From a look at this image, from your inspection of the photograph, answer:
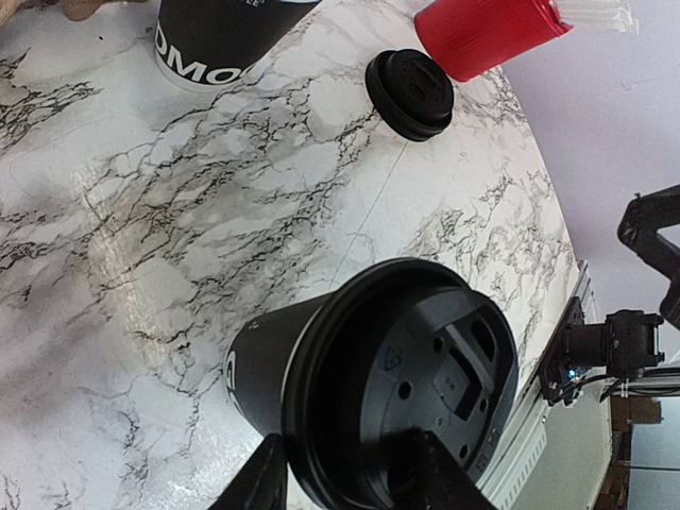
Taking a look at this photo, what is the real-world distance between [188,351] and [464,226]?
26.0cm

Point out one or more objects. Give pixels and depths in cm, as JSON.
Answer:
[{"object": "takeout coffee", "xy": [372, 393], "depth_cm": 8.0}, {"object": "red holder", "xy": [489, 32], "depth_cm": 29.8}]

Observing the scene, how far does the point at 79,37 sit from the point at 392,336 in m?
0.233

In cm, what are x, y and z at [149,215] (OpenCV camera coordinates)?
(-10.1, -2.4, 16.4)

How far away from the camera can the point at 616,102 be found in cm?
42.0

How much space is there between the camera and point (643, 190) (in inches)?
17.91

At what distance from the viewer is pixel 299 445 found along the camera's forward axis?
0.080 meters

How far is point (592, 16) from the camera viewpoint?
0.223 metres

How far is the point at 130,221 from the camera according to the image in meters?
0.157

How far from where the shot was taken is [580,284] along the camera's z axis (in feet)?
1.754

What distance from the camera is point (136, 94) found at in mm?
164

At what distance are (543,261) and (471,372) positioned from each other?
1.309 ft

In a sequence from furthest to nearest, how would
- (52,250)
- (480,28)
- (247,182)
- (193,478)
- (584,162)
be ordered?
1. (584,162)
2. (480,28)
3. (247,182)
4. (193,478)
5. (52,250)

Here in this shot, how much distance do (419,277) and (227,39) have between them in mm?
138

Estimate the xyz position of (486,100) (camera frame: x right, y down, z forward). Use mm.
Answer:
(182, -210, 412)

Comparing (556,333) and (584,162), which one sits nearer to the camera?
(556,333)

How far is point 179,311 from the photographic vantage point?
16.7 centimetres
